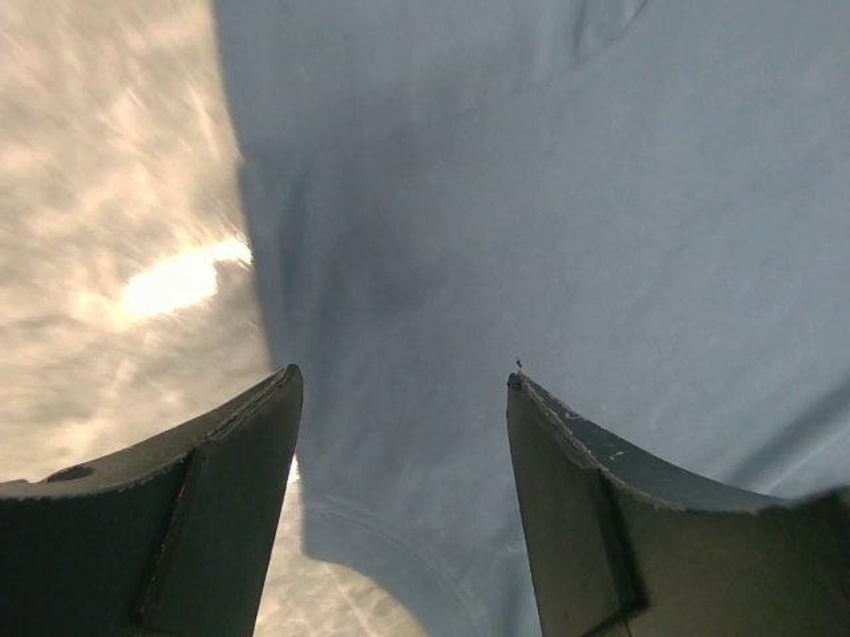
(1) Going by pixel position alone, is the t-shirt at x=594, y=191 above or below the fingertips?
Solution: above
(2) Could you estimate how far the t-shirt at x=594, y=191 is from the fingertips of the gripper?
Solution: 0.162 m
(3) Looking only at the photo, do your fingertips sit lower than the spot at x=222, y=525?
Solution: no
